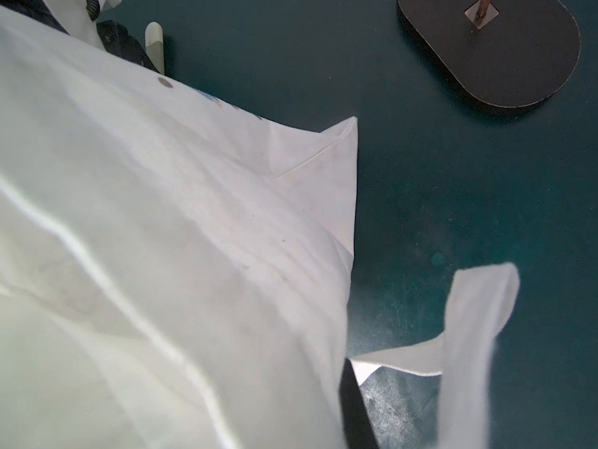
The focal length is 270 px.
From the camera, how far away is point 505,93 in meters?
0.26

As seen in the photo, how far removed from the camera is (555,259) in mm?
245

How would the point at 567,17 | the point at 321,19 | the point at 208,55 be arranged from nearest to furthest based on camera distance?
the point at 567,17 < the point at 321,19 < the point at 208,55

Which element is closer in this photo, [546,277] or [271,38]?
[546,277]

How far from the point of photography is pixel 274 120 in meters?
0.36

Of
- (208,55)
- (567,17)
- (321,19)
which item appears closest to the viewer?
(567,17)

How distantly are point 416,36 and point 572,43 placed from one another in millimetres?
153

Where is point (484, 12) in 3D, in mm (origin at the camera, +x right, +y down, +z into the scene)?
(198, -211, 269)

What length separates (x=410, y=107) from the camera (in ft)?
1.00

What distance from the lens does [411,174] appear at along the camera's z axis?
0.973ft

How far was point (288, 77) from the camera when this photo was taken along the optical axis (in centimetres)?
35.8

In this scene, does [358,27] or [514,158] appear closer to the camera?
[514,158]

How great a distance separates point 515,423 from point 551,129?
27.9 cm

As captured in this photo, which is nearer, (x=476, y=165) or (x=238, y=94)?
(x=476, y=165)

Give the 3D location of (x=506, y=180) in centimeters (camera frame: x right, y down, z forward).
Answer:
(22.0, -4.3, 26.6)

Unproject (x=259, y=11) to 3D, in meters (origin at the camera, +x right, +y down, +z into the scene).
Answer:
(-0.053, -0.276, 0.383)

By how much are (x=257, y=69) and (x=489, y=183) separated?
318 mm

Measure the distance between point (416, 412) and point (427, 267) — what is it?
142mm

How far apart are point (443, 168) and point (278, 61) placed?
0.25 metres

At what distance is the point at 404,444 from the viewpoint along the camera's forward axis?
27.4 centimetres

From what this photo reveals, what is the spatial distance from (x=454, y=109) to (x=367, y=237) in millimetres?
167

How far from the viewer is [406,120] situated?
304mm

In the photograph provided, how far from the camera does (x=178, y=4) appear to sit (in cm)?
43.0
